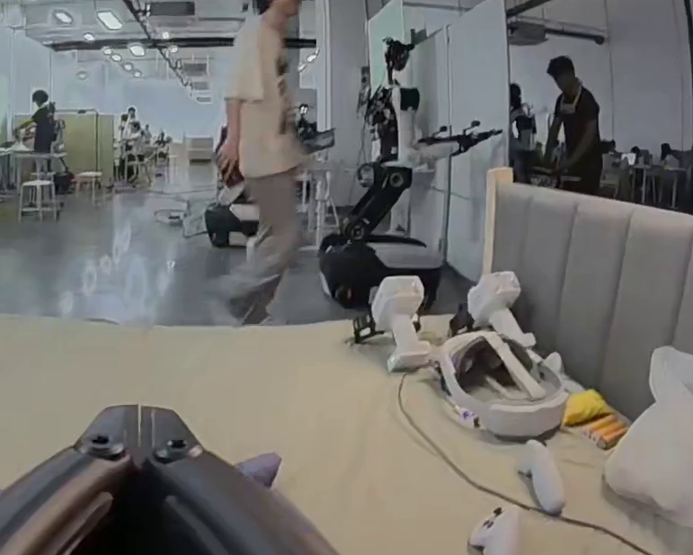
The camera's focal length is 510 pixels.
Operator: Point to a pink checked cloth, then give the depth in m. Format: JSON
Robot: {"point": null, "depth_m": null}
